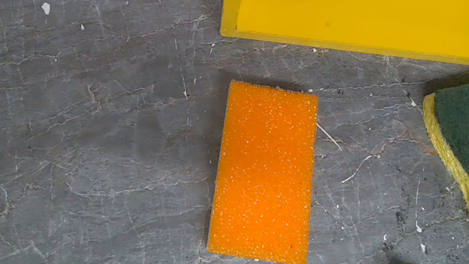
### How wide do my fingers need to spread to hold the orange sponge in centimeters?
around 6.8 cm

